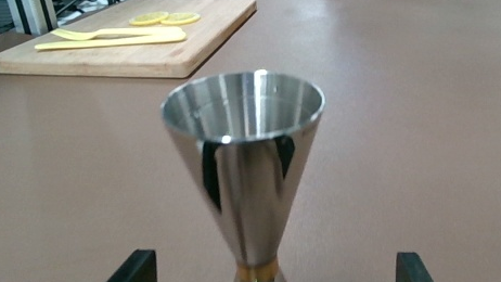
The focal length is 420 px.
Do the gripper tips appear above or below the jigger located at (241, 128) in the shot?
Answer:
below
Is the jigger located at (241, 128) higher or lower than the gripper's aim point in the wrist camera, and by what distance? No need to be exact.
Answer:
up by 55 mm
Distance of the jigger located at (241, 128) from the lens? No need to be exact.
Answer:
137 mm
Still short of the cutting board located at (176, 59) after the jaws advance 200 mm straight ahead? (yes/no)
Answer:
yes
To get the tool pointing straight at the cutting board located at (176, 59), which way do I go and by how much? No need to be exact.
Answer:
left by 128 mm / up by 82 mm
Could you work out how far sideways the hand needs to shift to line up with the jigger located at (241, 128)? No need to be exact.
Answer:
left by 10 mm
